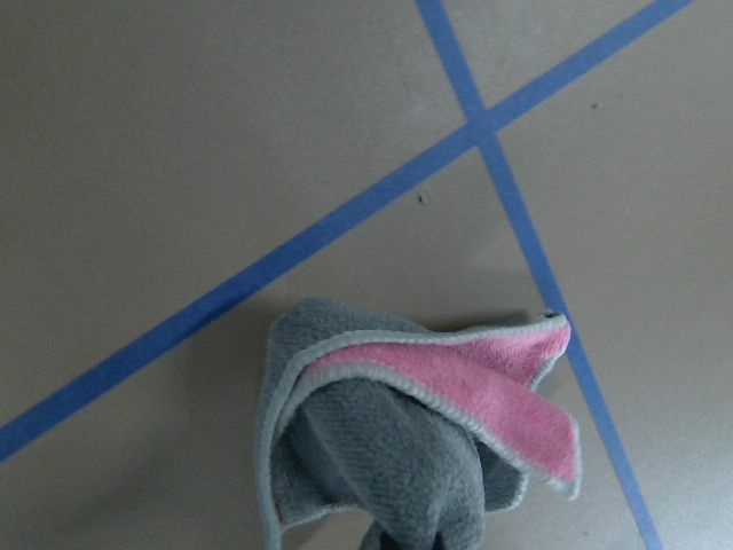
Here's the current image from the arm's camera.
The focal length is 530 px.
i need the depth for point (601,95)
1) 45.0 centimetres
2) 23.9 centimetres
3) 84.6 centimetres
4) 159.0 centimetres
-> 2
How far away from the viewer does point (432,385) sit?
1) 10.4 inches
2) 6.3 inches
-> 2
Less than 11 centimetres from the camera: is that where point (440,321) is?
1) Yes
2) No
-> 2
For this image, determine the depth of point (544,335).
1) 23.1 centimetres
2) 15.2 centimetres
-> 1
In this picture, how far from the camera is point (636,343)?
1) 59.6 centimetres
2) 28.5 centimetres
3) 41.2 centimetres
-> 2
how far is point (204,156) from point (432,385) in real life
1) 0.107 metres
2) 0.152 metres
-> 1
